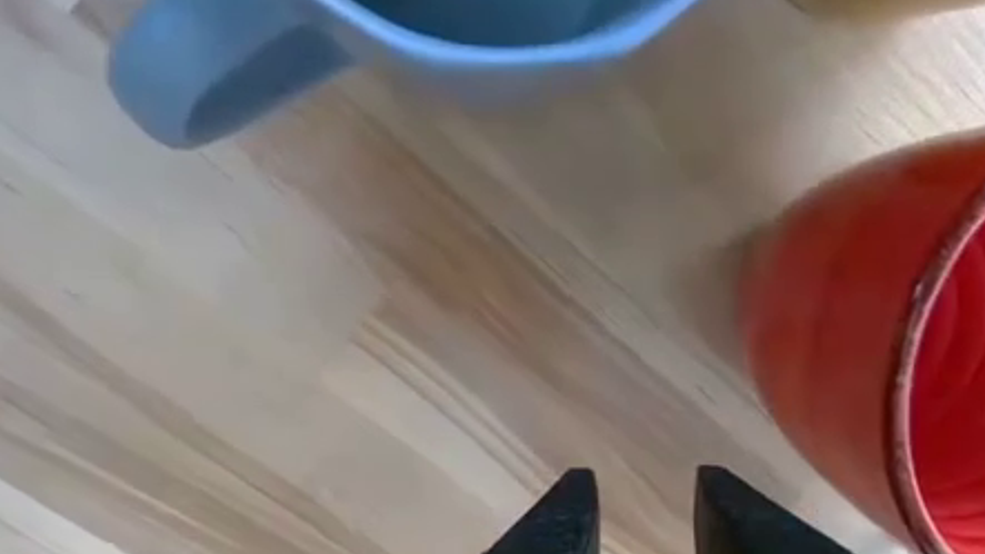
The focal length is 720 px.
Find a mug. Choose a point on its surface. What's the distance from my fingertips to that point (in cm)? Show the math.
Where the fingertips would meet: pixel (651, 499), depth ≈ 10.9 cm
Mug: pixel (236, 38), depth ≈ 10.4 cm
Ahead = object depth - fingertip depth = 10.4 - 10.9 = -0.5 cm
Right of the fingertips ≈ -6.1 cm
Down from the fingertips ≈ -6.8 cm
Total distance = √(ahead² + right² + down²) = √((-0.5)² + (-6.1)² + (-6.8)²) = 9.1 cm
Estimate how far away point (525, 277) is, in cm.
24.6
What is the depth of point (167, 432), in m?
0.237
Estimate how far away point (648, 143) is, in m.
0.231
